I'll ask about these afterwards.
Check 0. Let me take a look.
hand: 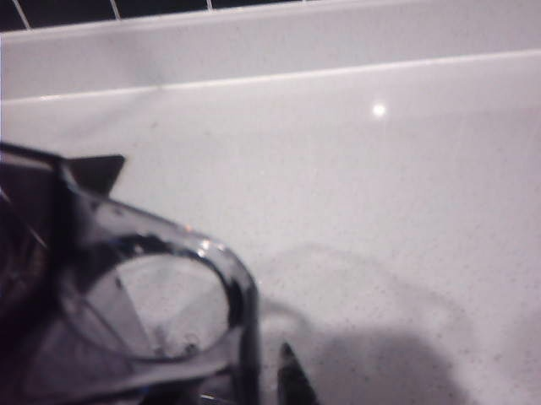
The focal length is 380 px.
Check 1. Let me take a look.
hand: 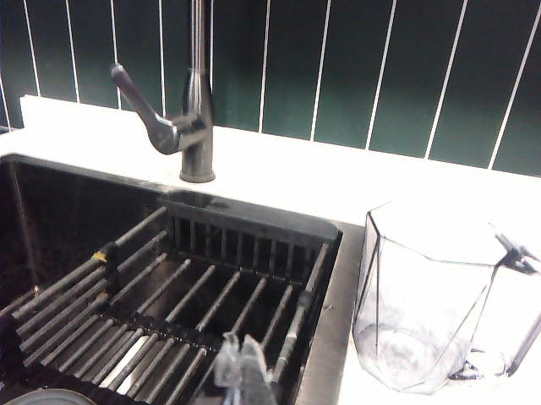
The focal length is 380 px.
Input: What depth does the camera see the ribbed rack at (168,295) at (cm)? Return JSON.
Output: {"answer_cm": 40.3}
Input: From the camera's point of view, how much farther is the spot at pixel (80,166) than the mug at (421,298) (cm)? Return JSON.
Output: {"answer_cm": 31.5}
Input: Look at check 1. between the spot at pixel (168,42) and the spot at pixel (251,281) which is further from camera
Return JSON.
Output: {"answer": "spot at pixel (168,42)"}
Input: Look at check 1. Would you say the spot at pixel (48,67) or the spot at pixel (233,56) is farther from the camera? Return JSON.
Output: {"answer": "spot at pixel (48,67)"}
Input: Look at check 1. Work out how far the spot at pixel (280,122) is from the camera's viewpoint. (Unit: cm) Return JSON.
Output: {"answer_cm": 54.6}
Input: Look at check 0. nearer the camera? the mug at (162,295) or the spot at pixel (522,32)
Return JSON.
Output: {"answer": "mug at (162,295)"}
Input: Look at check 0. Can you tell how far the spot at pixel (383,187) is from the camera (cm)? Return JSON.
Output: {"answer_cm": 21.8}
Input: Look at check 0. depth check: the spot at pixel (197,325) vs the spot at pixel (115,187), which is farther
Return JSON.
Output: {"answer": "spot at pixel (115,187)"}
